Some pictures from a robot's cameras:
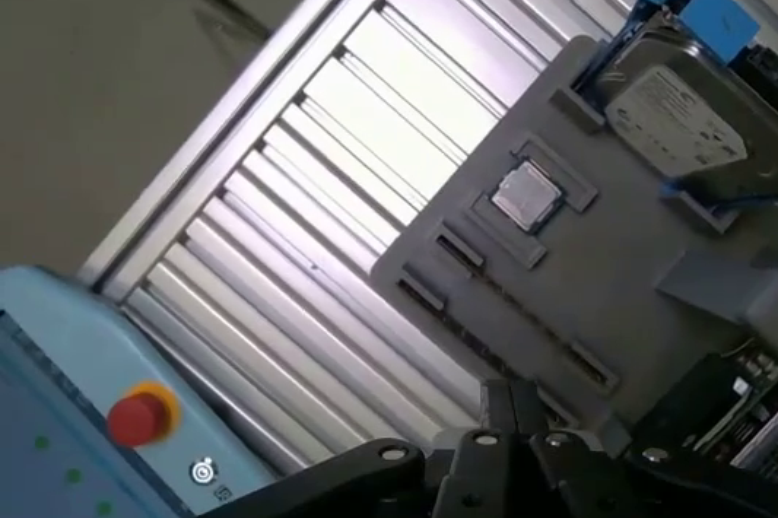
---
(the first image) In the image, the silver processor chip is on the right.
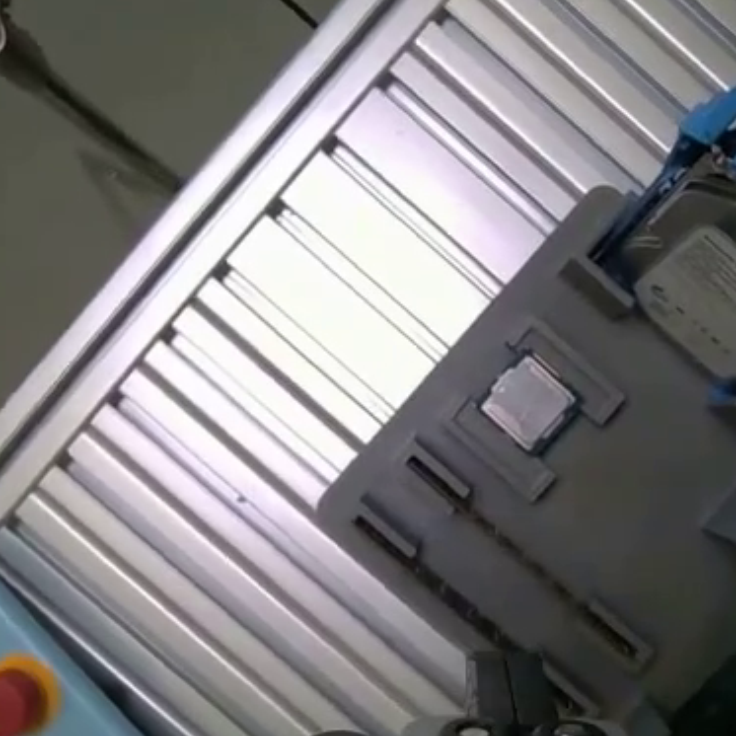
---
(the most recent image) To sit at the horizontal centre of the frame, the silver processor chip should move left.
